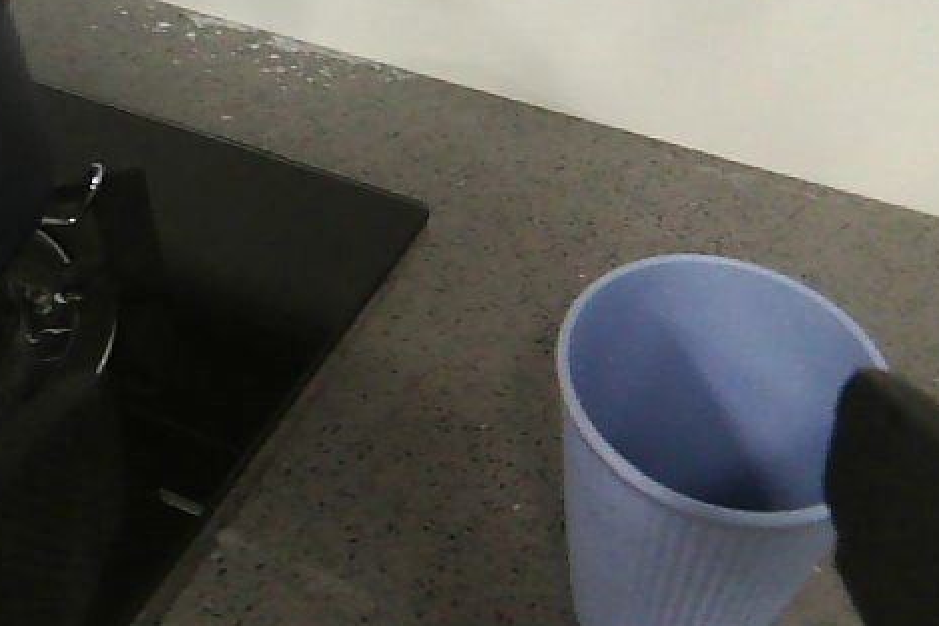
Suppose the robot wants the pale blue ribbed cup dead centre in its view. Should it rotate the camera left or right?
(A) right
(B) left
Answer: A
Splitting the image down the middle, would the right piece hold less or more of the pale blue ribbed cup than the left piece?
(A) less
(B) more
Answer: B
